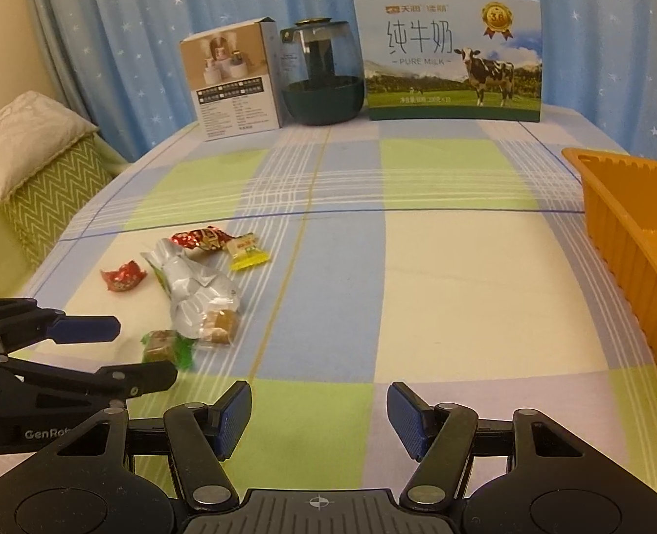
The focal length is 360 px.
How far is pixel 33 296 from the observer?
12.18 inches

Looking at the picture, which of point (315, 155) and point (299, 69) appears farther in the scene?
point (299, 69)

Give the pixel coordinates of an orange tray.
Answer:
(637,256)

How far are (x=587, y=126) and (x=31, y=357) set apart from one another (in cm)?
79.2

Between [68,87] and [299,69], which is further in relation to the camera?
[68,87]

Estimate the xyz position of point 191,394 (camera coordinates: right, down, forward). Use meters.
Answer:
(-0.082, 0.074, 0.198)

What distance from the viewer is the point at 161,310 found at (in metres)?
0.26

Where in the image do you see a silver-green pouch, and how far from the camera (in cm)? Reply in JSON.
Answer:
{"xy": [194, 288], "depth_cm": 24.7}

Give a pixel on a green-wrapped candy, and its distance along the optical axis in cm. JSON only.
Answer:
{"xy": [168, 346], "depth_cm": 21.2}

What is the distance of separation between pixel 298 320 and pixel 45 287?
12.00 inches

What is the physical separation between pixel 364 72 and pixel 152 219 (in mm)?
361

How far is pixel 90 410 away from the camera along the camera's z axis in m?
0.12

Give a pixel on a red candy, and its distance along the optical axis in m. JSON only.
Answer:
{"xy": [123, 276], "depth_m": 0.277}

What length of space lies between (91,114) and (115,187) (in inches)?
39.68

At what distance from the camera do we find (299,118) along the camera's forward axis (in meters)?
0.53

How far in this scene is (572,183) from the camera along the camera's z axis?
1.054 feet

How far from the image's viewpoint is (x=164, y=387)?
0.19 metres

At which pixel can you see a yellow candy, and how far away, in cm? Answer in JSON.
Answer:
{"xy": [246, 252], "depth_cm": 28.2}

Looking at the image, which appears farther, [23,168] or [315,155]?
[23,168]

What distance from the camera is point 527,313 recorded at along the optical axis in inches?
8.23

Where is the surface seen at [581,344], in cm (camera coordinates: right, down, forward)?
(15.6, 4.3, 18.2)

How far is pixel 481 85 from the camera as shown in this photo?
45.7 centimetres
